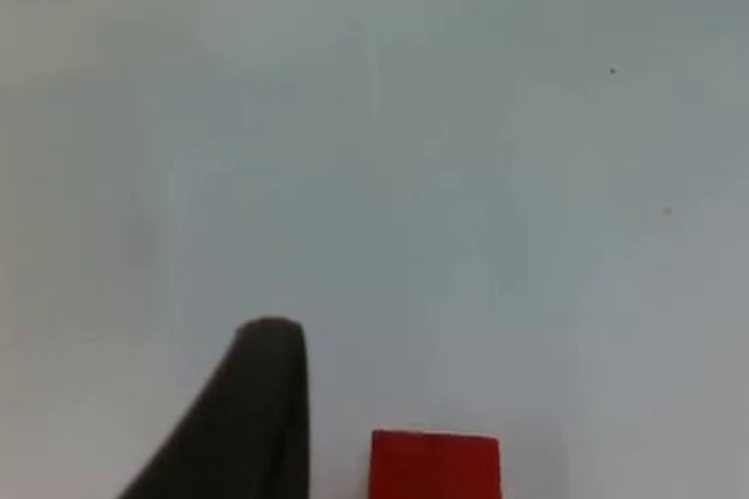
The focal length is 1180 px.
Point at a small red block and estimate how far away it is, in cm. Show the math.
Location: (433, 478)
Opposite edges: (369, 471), (500, 471)
Apparent size = 500 - 369 = 131 px
Real size ≈ 4.9 cm
Depth = focal length * real size / apparent size = 1180 * 4.9 / 131 = 44.1 cm
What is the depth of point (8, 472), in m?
0.482
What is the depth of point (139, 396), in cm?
50.6
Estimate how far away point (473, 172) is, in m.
0.592
